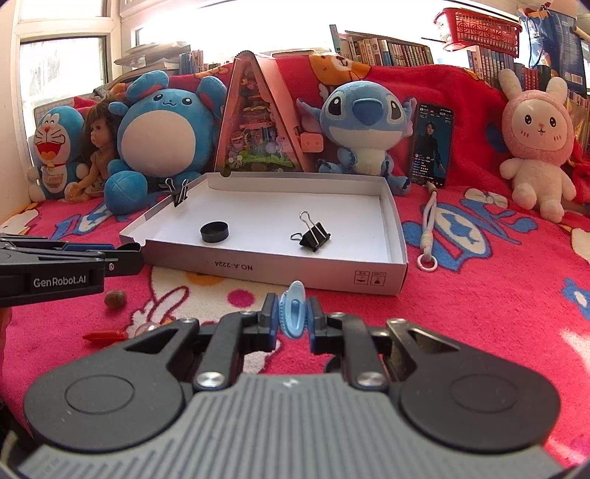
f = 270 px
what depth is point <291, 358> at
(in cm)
18.3 cm
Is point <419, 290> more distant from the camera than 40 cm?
no
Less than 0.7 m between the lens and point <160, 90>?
yes
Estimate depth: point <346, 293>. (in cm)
23.9 cm
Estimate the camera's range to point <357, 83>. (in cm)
39.8 cm
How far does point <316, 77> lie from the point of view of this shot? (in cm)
48.5 cm
